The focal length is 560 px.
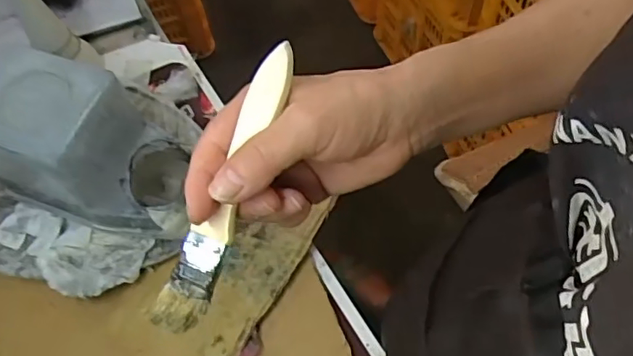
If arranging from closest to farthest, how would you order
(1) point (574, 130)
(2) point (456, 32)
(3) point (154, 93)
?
(1) point (574, 130), (3) point (154, 93), (2) point (456, 32)

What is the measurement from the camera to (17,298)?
0.514 m

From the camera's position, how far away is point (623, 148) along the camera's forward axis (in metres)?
0.213

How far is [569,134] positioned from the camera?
0.234m

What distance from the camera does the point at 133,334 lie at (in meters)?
0.487

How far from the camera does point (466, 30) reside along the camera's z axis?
114.0cm

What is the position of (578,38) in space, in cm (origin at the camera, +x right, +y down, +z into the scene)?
(14.9, -7.9, 32.1)

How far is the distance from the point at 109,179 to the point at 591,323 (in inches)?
15.57

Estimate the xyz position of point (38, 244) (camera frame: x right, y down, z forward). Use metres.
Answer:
(-0.257, 0.061, 0.518)

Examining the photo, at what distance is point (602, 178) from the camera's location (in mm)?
242

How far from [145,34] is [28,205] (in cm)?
26.7

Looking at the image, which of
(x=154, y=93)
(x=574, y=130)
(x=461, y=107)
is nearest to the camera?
(x=574, y=130)

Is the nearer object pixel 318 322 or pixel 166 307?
pixel 166 307

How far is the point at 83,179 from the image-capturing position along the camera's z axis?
0.464m

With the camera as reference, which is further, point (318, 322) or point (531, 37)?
point (318, 322)

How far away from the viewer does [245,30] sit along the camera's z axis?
1.638m

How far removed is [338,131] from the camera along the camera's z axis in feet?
0.872

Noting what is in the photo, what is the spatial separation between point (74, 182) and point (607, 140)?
391 mm

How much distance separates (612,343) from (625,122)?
3.12 inches

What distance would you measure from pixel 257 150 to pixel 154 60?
45.2cm

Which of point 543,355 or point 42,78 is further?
point 42,78

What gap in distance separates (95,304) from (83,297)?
13 millimetres

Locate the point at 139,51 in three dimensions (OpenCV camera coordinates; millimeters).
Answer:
(-212, -151, 674)
